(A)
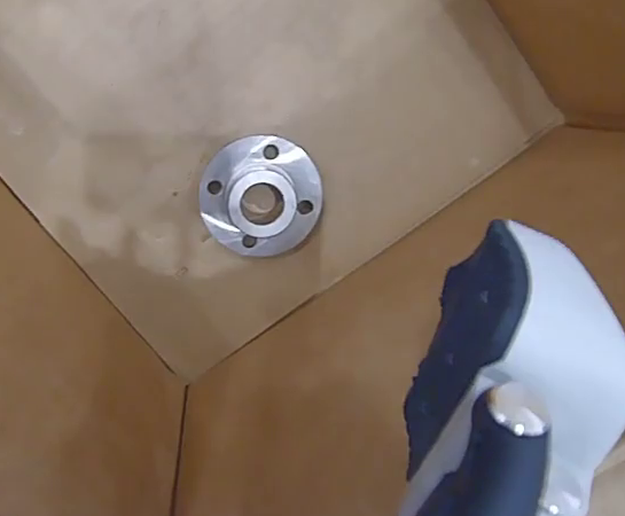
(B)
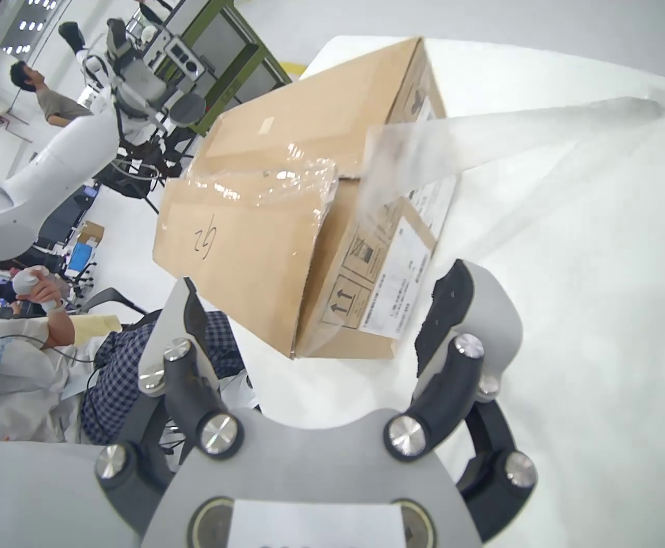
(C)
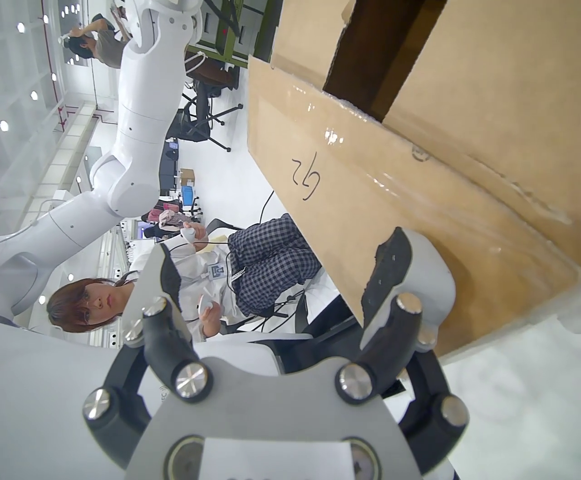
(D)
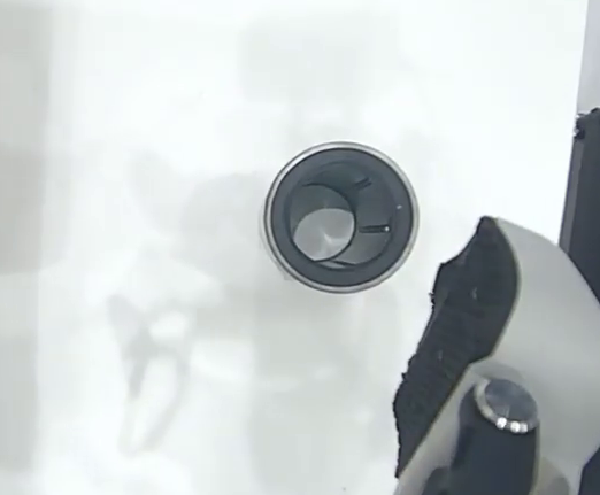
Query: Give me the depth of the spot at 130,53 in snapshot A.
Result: 227 millimetres
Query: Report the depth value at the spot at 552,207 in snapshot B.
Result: 218 millimetres
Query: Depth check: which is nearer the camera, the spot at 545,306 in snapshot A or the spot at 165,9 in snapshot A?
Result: the spot at 545,306 in snapshot A
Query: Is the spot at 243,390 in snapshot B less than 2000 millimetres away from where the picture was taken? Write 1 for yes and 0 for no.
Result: 1
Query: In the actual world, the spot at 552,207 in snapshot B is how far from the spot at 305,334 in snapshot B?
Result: 259 millimetres
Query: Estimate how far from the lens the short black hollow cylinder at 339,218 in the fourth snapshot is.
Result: 255 millimetres
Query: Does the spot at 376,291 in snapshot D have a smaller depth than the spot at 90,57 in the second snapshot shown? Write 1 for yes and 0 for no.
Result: 1
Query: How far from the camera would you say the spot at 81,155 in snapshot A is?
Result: 237 millimetres
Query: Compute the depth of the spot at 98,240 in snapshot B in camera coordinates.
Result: 3714 millimetres
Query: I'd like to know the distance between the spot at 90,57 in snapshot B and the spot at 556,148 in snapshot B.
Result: 3477 millimetres
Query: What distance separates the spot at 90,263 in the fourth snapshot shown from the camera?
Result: 252 millimetres
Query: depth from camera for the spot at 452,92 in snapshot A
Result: 253 millimetres
